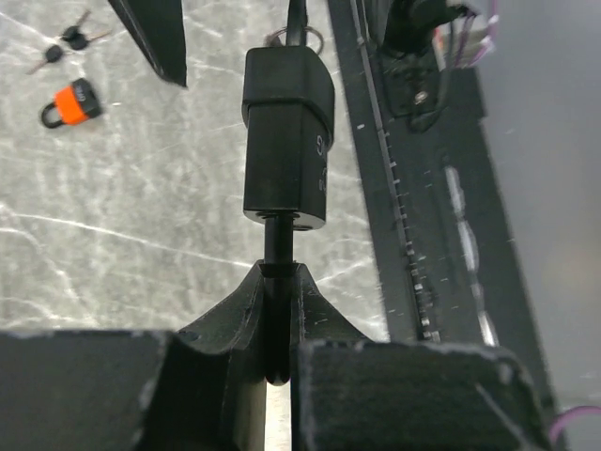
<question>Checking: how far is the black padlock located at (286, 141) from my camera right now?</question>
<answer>That's 0.101 m.</answer>
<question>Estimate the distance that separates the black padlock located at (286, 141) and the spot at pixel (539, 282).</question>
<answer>About 0.409 m apart.</answer>
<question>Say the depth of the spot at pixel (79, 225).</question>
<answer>0.428 m or so.</answer>
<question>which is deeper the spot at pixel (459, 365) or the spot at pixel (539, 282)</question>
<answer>The spot at pixel (539, 282), I'd say.</answer>
